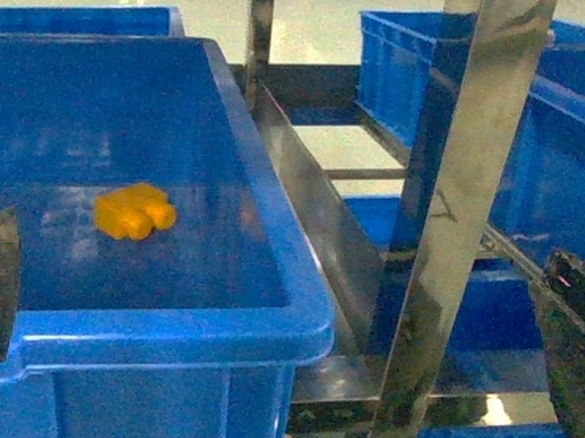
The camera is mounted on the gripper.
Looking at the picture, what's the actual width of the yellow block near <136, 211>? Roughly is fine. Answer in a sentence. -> The yellow block near <136, 211> is roughly 8 centimetres across.
